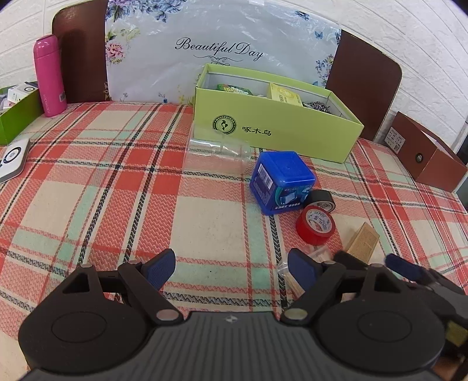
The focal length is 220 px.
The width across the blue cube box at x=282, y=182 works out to 79mm.
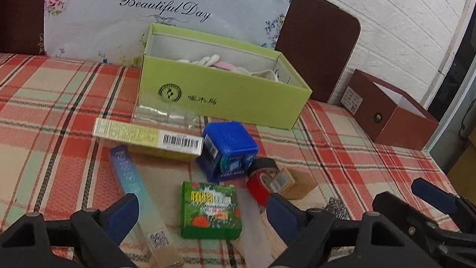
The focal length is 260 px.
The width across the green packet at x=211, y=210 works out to 62mm.
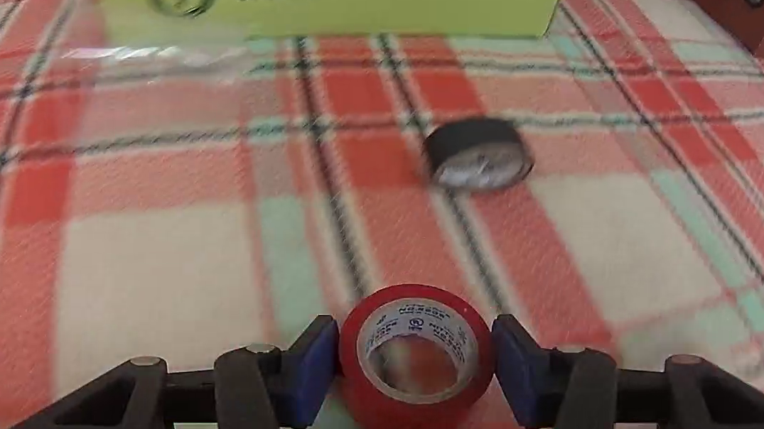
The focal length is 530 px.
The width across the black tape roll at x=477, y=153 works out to 44mm.
